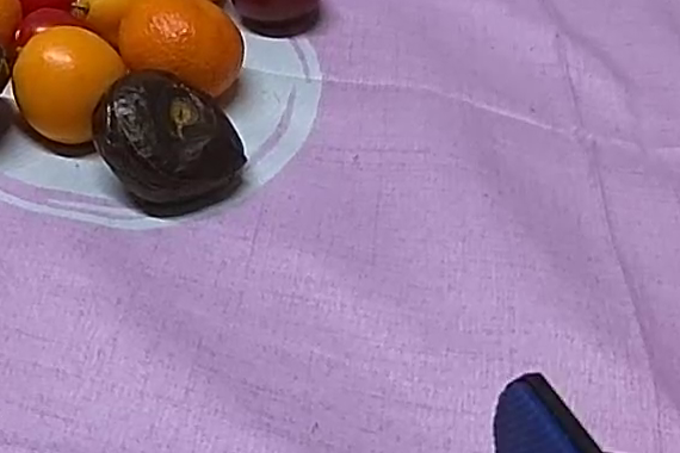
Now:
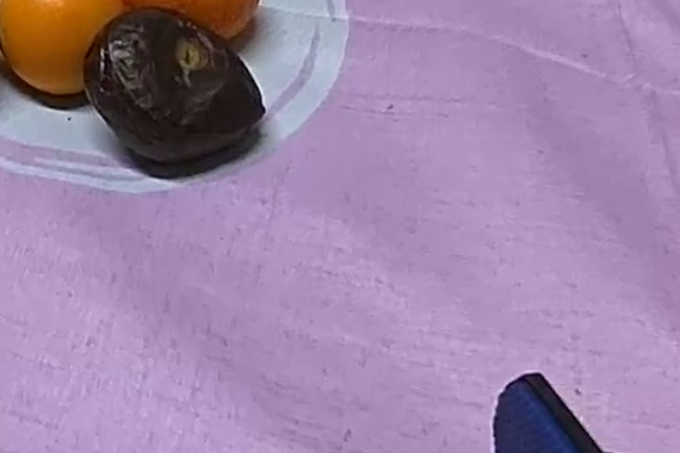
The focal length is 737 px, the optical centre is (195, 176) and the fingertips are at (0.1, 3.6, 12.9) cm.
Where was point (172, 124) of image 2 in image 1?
[168, 171]
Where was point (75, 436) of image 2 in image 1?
[88, 429]
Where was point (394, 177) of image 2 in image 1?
[359, 218]
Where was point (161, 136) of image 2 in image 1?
[158, 182]
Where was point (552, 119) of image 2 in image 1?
[500, 169]
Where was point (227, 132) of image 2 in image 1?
[214, 179]
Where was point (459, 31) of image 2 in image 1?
[421, 90]
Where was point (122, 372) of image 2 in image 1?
[127, 377]
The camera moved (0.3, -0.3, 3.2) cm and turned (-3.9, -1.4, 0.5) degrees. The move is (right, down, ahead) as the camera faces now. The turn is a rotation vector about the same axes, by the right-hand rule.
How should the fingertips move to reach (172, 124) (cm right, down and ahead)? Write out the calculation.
In image 1: (168, 171)
Lens distortion: small
Corrected for the turn = (168, 171) rotated by (3.9, 1.4, -0.5) degrees = (186, 121)
Shift in x = 186 − 172 = 14 px
Pixels from centre = 186 − 195 = -9 px
Depth = (focal length × move right − pixels from centre × move ahead) / shift = (737 × 0.3 − (-9) × 3.2) / 14 = (221.1 − (-28.8)) / 14 = 249.9 / 14 = 17.9 cm
Right of the camera = (x − centre x) × depth / focal length = (172 − 195) × 17.9 / 737 = -0.6 cm
Down from the camera = (y − centre y) × depth / focal length = (124 − 176) × 17.9 / 737 = -1.3 cm
From the fingertips = (right, down, depth) − fingertips = (-0.6, -1.3, 17.9) − (0.1, 3.6, 12.9) = (-0.7, -4.9, 5.0) cm
Between the fingers? no
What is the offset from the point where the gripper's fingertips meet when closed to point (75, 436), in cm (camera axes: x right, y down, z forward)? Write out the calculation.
In image 1: (88, 429)
Lens distortion: large, but it has little effect on this depth
Corrected for the turn = (88, 429) rotated by (3.9, 1.4, -0.5) degrees = (110, 374)
Shift in y = 374 − 436 = -62 px
Pixels from centre = 374 − 176 = 198 px
Depth = (focal length × move down − pixels from centre × move ahead) / shift = (737 × (-0.3) − 198 × 3.2) / (-62) = (-221.1 − 633.6) / (-62) = -854.7 / (-62) = 13.8 cm
Right of the camera ≈ -2.4 cm
Down from the camera ≈ 5.1 cm
From the fingertips = (right, down, depth) − fingertips = (-2.4, 5.1, 13.8) − (0.1, 3.6, 12.9) = (-2.5, 1.5, 0.9) cm
Between the fingers? maybe
